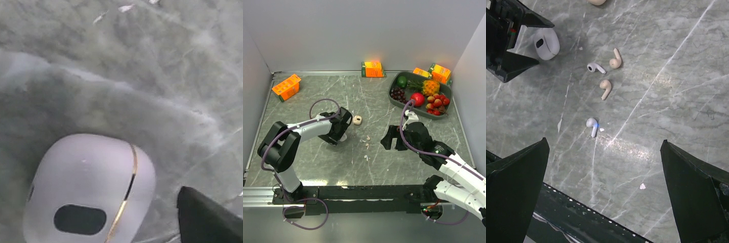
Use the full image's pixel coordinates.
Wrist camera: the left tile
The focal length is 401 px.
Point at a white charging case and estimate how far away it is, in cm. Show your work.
Location: (89, 212)
Edge pixels: (33, 184), (143, 218)
Apparent size = sqrt((143 - 33)^2 + (218 - 184)^2) = 115 px
True size ≈ 4.4 cm
Distance from the camera = focal length * true size / apparent size = 401 * 4.4 / 115 = 15.3 cm
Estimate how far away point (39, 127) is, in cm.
14.6
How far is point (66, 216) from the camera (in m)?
0.139
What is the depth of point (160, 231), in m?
0.189
